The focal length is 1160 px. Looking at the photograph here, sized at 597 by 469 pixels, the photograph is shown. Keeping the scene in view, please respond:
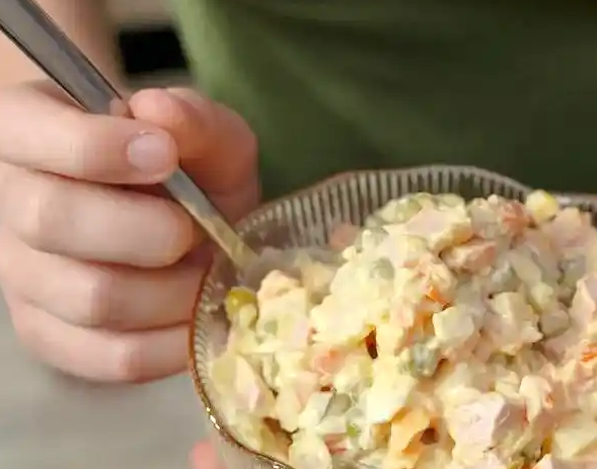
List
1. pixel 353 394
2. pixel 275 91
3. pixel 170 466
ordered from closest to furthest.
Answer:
pixel 353 394 < pixel 275 91 < pixel 170 466

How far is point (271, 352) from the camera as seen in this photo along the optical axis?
48 centimetres

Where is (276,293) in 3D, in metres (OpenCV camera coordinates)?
(-0.01, 0.03, 0.50)

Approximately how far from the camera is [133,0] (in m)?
1.14

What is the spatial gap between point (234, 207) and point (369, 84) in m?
0.11

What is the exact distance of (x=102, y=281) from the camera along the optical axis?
0.53 metres

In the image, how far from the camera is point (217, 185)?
0.57 meters

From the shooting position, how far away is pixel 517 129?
24.6 inches

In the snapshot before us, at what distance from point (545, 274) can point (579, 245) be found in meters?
0.04

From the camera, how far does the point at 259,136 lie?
2.21 feet

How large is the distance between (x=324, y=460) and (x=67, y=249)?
159mm

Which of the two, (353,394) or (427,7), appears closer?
(353,394)

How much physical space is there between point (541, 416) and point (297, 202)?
0.18m

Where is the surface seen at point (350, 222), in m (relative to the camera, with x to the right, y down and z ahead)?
(0.03, -0.01, 0.58)

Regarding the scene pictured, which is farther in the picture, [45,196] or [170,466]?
[170,466]

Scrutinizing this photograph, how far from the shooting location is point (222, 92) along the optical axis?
69cm

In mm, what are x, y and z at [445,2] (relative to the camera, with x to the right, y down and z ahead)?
(75, -118, 591)

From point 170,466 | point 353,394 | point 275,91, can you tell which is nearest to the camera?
point 353,394

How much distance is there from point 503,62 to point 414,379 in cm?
23

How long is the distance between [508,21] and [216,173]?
17 centimetres

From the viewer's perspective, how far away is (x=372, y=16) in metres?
0.60

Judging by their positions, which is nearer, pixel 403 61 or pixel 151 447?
pixel 403 61

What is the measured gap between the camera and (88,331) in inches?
22.2
